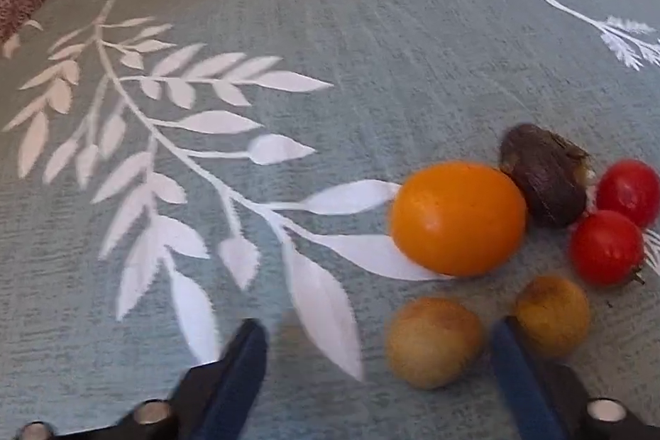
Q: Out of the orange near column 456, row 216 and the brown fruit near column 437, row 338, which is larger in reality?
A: orange
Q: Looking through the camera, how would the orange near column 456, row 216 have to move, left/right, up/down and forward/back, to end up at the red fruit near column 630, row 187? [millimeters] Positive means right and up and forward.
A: (69, 10, 14)
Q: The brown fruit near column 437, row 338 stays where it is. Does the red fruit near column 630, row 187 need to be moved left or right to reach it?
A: left
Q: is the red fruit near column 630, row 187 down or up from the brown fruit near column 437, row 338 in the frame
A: up
